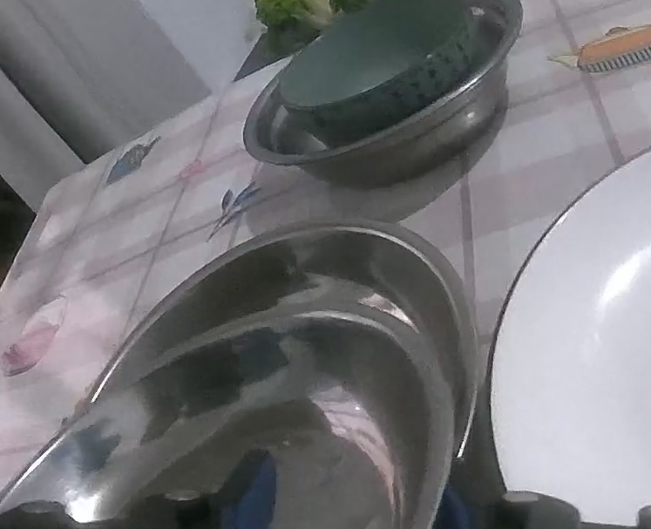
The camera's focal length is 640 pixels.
the spot at pixel (233, 44) depth from viewpoint (mm): 2002
the spot at pixel (594, 120) depth value (mm): 289
estimated depth of the spot at pixel (233, 13) (mm): 2035
camera depth of the spot at pixel (548, 64) (mm): 344
the spot at pixel (506, 228) camera depth (mm): 273
